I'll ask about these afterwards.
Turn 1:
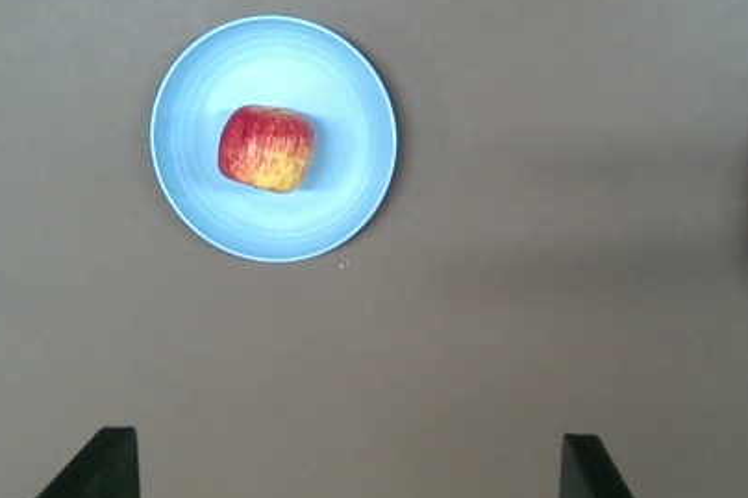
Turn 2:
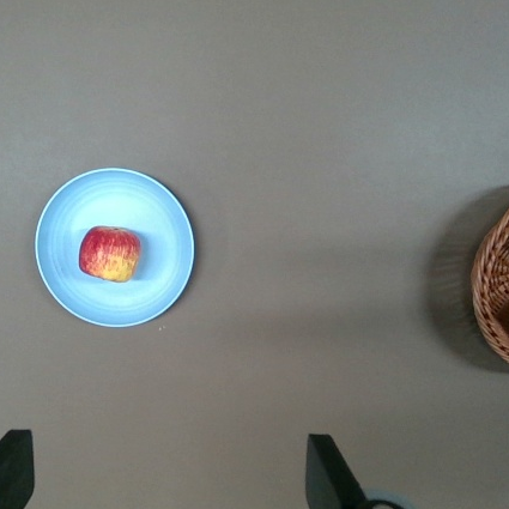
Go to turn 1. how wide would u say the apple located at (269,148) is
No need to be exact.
About 69 mm across.
